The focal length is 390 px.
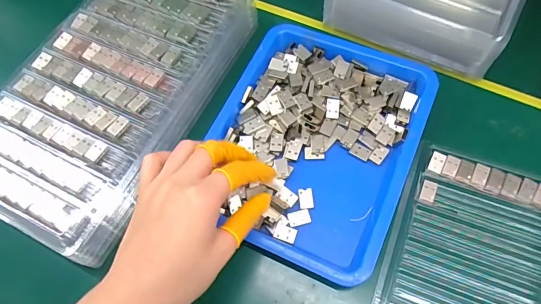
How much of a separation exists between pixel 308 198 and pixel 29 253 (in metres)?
0.278

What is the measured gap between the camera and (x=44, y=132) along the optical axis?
341 millimetres

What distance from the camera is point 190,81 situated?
1.189 feet

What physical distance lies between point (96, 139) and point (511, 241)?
1.166ft

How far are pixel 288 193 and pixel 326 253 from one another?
60 millimetres

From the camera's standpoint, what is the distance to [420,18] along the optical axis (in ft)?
1.276

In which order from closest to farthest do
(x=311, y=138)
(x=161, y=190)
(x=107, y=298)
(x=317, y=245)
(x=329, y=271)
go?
(x=107, y=298) < (x=161, y=190) < (x=329, y=271) < (x=317, y=245) < (x=311, y=138)

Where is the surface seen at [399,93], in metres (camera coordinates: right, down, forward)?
(0.122, -0.055, 0.366)

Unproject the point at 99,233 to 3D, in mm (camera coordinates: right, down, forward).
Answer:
(-140, 67, 318)

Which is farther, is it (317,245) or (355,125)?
(355,125)

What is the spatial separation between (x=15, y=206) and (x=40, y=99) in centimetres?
10.1

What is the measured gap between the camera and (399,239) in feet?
1.062

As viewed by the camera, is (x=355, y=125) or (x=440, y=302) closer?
(x=440, y=302)

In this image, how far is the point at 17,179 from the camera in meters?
0.323

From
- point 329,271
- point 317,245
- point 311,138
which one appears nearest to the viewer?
point 329,271

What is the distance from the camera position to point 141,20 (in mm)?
390

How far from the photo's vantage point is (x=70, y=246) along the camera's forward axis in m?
0.297

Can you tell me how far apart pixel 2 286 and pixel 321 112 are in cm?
34.5

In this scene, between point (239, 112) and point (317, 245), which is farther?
point (239, 112)

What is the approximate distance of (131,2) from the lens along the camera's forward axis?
401mm

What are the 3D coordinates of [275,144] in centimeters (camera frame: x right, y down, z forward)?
(0.4, -0.7, 35.7)

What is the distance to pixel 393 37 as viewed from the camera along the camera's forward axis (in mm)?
407

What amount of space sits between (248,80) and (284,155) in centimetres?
8.4
